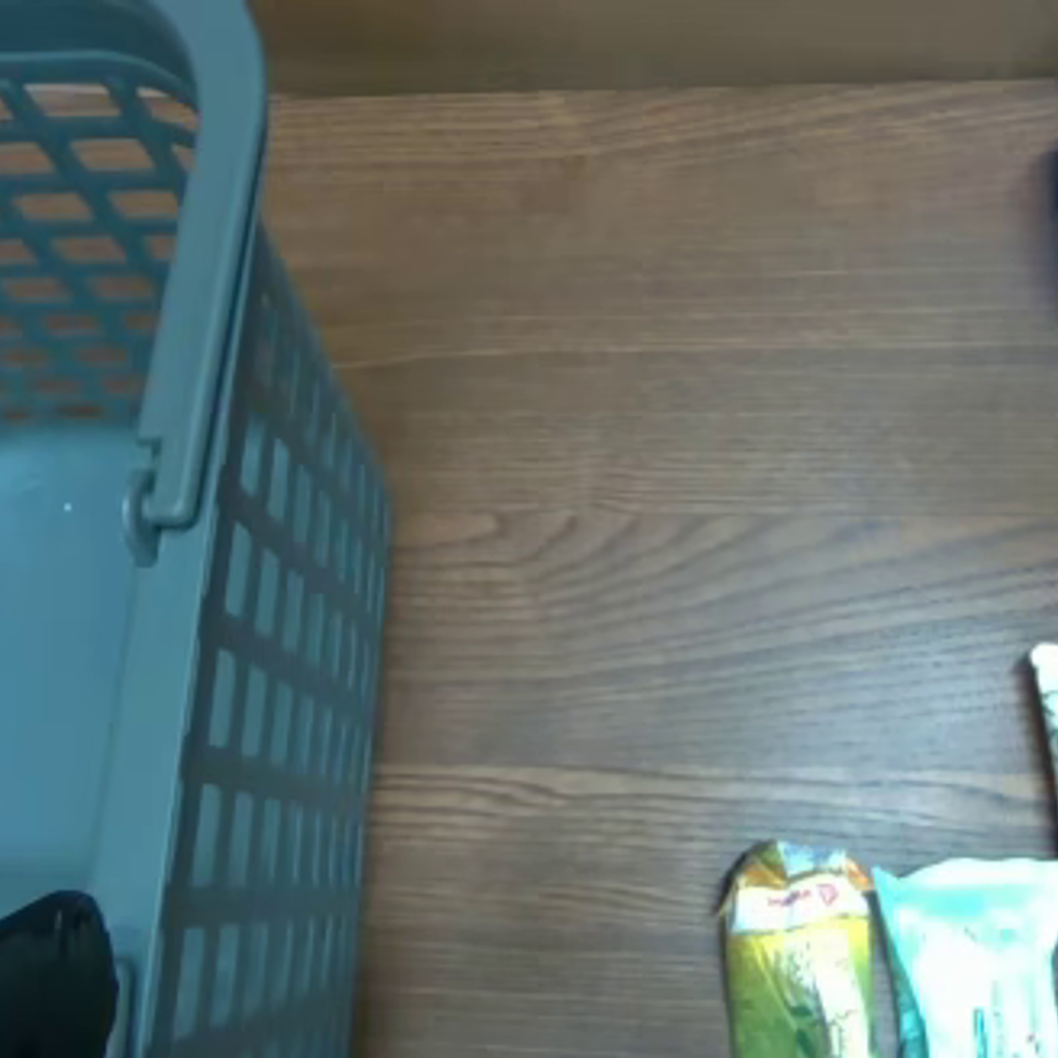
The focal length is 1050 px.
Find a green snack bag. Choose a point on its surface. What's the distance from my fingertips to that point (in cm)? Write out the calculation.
Where the fingertips would meet: pixel (637, 954), depth ~ 9.5 cm
Green snack bag: pixel (795, 908), depth ~ 42.0 cm
Forward = object depth - fingertip depth = 42.0 - 9.5 = 32.5 cm
Right of the fingertips ~ 6.0 cm
Down from the fingertips ~ 9.6 cm
Distance = sqrt(forward**2 + right**2 + down**2) = sqrt(32.5**2 + 6.0**2 + 9.6**2) = 34.4 cm
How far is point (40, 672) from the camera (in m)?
0.485
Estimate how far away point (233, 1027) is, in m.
0.295
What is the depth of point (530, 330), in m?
0.547
